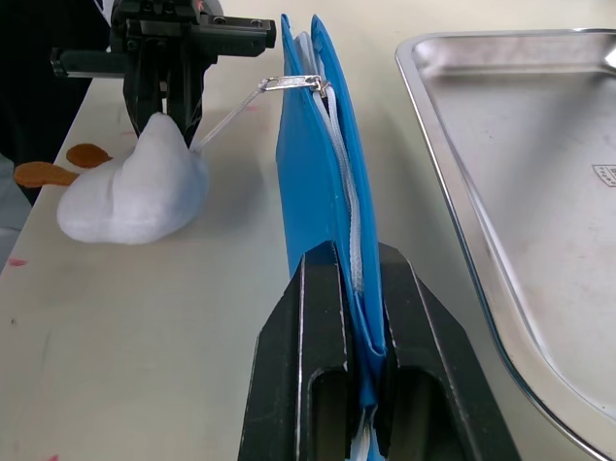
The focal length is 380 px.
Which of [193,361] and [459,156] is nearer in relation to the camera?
[193,361]

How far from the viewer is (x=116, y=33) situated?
7.67 inches

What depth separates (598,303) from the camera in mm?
166

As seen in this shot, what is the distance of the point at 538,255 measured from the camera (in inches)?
7.11

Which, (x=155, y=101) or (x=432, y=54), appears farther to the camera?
(x=432, y=54)

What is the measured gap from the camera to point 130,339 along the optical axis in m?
0.16

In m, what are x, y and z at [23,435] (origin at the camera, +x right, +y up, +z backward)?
(-0.099, -0.071, -0.133)

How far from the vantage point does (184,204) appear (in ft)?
0.52

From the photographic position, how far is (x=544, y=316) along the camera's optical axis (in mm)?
157

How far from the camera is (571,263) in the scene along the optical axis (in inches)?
7.05

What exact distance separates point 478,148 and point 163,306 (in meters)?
0.20

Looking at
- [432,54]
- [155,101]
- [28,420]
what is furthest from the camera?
[432,54]

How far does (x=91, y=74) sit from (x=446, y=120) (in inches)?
8.56

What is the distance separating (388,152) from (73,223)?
175 mm

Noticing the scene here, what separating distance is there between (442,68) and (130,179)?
9.79 inches

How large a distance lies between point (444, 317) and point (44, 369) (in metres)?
0.16

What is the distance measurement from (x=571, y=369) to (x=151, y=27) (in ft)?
0.78

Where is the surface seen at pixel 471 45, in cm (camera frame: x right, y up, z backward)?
(12.2, 13.8, -28.2)

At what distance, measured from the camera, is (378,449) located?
0.216ft

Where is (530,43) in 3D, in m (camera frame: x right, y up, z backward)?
(0.168, 0.141, -0.284)

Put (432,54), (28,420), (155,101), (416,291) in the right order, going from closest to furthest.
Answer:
1. (416,291)
2. (28,420)
3. (155,101)
4. (432,54)

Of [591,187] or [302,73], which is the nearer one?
[302,73]

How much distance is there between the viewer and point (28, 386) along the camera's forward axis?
5.65 inches
